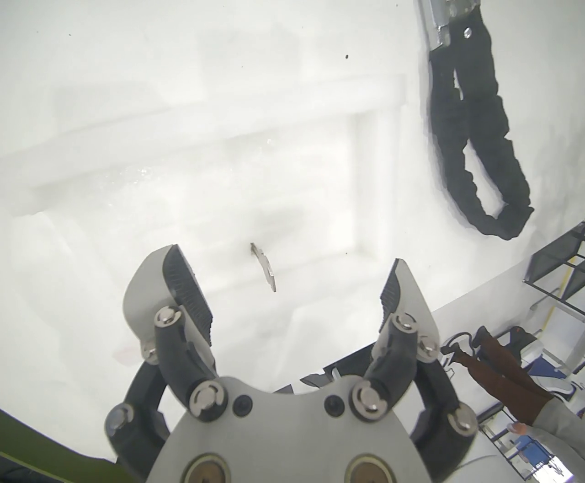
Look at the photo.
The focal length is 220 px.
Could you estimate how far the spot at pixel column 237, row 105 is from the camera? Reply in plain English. In this image, the depth of the spot at pixel column 237, row 105 is roughly 6.0 inches.
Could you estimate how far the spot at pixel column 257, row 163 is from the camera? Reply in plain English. In this image, the depth of the spot at pixel column 257, row 163 is roughly 6.7 inches.
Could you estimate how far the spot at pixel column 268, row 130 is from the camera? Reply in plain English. In this image, the depth of the spot at pixel column 268, row 130 is roughly 6.4 inches.
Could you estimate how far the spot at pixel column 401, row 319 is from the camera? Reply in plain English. In this image, the depth of the spot at pixel column 401, row 319 is roughly 3.4 inches.
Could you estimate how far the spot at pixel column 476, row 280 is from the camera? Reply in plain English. In this image, the depth of the spot at pixel column 476, row 280 is roughly 13.4 inches.
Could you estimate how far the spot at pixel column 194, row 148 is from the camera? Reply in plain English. In this image, the depth of the spot at pixel column 194, row 148 is roughly 6.1 inches.
